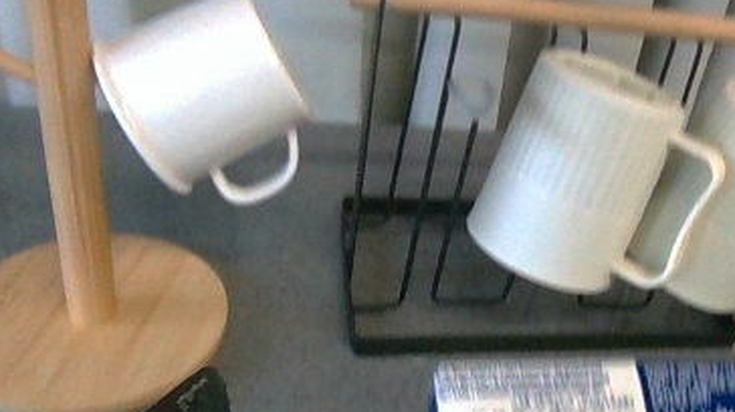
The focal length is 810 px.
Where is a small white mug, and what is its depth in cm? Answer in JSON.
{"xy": [204, 89], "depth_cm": 32.6}
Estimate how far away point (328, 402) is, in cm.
39.4
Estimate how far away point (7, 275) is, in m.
0.41
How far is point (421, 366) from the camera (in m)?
0.43
